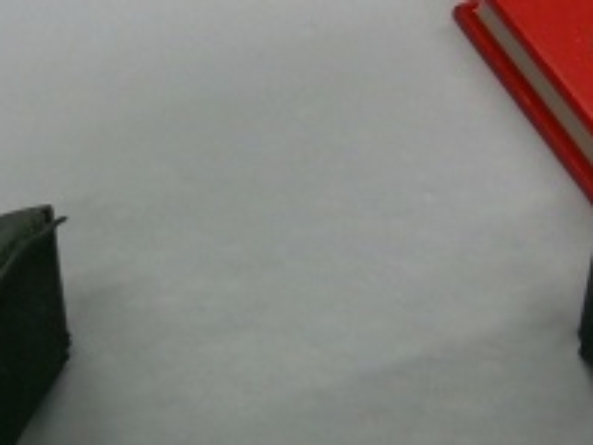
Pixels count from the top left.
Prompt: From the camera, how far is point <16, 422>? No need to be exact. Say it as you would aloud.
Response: three inches

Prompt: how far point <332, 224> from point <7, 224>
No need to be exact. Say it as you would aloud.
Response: two inches

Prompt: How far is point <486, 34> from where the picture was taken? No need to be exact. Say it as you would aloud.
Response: five inches

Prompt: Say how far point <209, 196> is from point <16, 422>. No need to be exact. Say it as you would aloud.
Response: two inches

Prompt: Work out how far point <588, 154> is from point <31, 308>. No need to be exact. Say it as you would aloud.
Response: four inches

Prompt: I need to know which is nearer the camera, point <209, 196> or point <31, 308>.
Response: point <31, 308>

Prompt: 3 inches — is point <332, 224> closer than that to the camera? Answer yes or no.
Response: no

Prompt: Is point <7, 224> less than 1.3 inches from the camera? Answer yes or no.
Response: no

